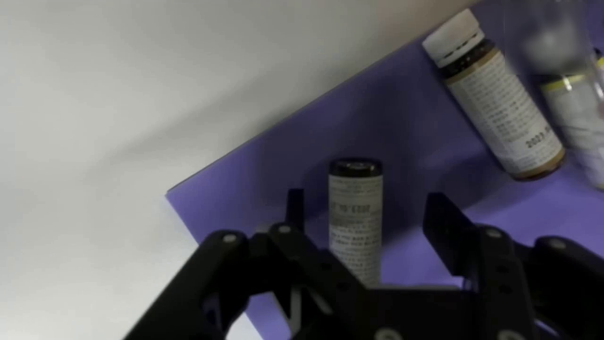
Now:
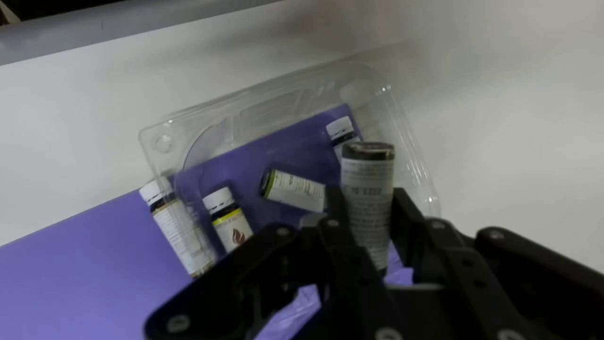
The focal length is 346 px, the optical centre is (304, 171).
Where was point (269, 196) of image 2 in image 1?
out of view
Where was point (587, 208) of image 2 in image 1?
out of view
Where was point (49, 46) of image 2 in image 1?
out of view
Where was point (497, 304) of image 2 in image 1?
on the gripper
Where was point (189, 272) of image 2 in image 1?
[520, 171]
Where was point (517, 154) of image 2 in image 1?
out of view
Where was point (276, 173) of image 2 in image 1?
out of view
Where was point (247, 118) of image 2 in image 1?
out of view
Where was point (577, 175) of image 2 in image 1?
out of view
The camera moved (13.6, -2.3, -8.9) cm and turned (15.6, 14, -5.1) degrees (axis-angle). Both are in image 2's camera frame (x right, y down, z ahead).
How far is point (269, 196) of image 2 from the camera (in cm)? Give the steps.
Same point in image 1: out of view, so can't triangulate
Estimated depth ≈ 27.3 cm
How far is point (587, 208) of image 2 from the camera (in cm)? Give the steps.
Same point in image 1: out of view, so can't triangulate
Estimated depth ≈ 39.4 cm
